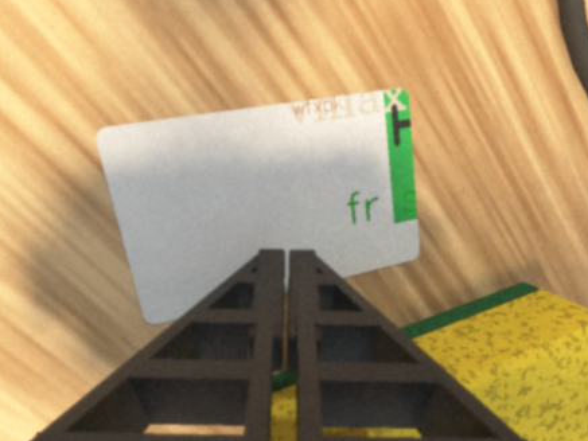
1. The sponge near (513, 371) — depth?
Approx. 9.1 centimetres.
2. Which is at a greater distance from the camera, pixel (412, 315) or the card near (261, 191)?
Pixel (412, 315).
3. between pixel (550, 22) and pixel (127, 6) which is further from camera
Pixel (550, 22).
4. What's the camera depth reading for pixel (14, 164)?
Approx. 7.9 centimetres.
